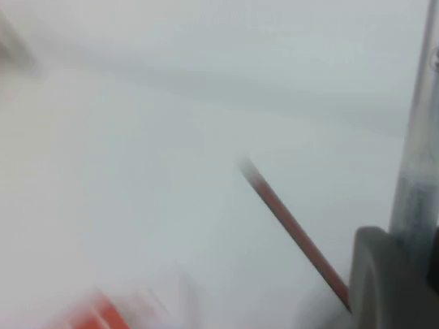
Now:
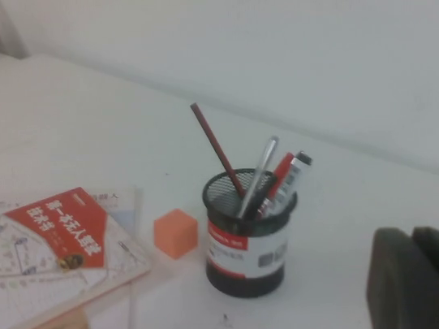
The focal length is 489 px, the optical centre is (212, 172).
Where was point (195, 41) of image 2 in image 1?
[250, 28]
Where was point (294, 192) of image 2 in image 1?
out of view
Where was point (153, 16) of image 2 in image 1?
[189, 6]
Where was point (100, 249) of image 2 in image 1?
out of view
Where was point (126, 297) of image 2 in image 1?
out of view
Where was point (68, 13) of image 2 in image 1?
[89, 21]
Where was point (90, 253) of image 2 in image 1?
out of view
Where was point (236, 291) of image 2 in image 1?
out of view
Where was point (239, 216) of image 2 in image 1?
out of view
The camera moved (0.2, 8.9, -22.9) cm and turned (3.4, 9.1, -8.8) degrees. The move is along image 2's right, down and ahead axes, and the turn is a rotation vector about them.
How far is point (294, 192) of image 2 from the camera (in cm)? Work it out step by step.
In image 1: out of view, so can't triangulate
Depth ≈ 49.0 cm
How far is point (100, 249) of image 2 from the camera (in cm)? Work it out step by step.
In image 1: out of view, so can't triangulate
Depth ≈ 55.8 cm
